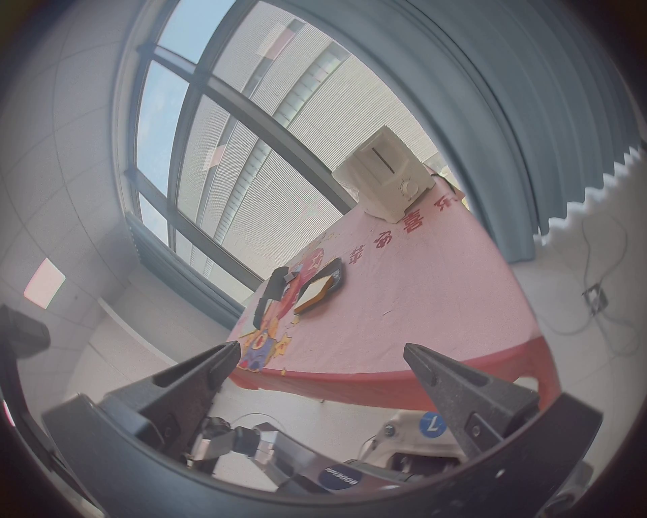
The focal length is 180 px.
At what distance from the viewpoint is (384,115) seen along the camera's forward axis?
0.631 m

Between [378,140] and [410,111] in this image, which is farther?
[410,111]

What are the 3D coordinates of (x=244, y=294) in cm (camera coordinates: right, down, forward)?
(-110.7, 49.3, 229.1)

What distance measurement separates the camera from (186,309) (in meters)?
3.000

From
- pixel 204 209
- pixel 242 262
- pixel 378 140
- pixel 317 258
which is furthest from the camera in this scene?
pixel 242 262

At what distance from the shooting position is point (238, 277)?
1.828 m

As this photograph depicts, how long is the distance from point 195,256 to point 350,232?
2.355 m

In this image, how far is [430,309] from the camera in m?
0.167

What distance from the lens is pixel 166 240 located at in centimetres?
198.0

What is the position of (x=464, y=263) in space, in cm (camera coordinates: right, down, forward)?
(16.0, 0.5, 16.5)

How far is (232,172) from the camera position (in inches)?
42.08

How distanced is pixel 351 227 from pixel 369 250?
0.655 ft

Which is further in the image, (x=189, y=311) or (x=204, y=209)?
(x=189, y=311)

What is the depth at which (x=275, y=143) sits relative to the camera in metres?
0.801

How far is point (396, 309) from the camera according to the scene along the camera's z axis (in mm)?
205

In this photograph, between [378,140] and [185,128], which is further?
[185,128]

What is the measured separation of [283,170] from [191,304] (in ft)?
11.474

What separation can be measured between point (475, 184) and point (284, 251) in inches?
53.61

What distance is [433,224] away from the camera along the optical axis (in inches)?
9.89

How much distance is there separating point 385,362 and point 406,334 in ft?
0.122

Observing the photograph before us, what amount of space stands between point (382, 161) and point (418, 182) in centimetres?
8.4

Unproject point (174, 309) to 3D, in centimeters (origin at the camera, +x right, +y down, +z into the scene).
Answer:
(-307.6, 103.4, 284.4)

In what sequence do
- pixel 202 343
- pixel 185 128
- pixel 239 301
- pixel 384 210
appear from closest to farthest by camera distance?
pixel 384 210 → pixel 185 128 → pixel 239 301 → pixel 202 343
